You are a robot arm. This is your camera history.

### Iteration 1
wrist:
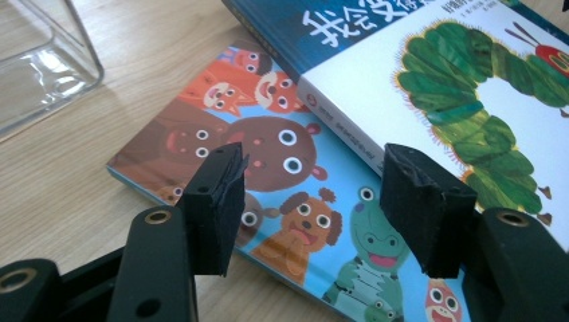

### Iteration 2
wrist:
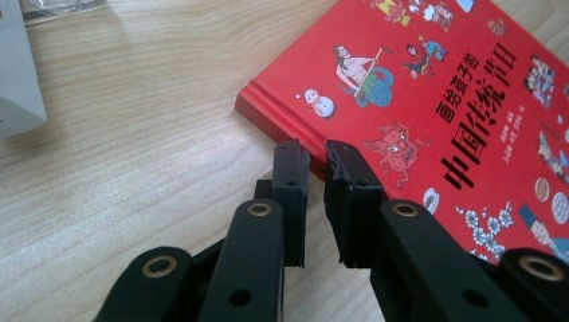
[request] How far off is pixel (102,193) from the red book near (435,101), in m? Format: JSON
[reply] {"answer_m": 0.140}
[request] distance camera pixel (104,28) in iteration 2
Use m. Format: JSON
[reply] {"answer_m": 0.110}
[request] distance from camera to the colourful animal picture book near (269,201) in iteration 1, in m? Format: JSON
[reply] {"answer_m": 0.130}
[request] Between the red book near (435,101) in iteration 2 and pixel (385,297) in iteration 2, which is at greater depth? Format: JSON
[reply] {"answer": "red book near (435,101) in iteration 2"}
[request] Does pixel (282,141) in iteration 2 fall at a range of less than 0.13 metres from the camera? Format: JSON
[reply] {"answer": true}
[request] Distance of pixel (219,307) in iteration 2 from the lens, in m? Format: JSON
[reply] {"answer_m": 0.046}
